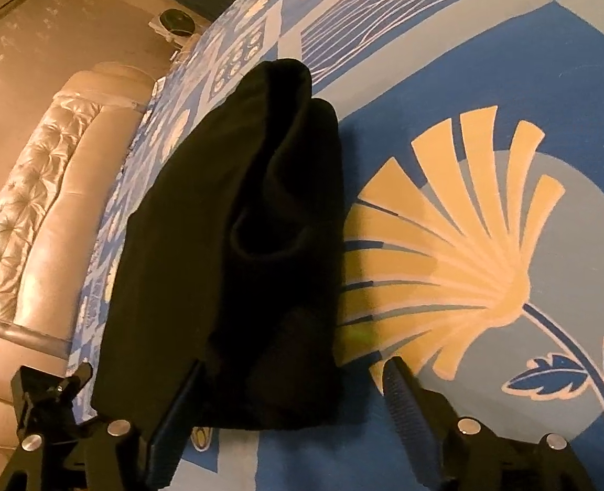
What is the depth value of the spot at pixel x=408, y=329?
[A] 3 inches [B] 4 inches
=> B
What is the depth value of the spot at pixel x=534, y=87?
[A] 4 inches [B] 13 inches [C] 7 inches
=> A
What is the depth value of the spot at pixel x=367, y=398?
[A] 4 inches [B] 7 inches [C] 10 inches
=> A
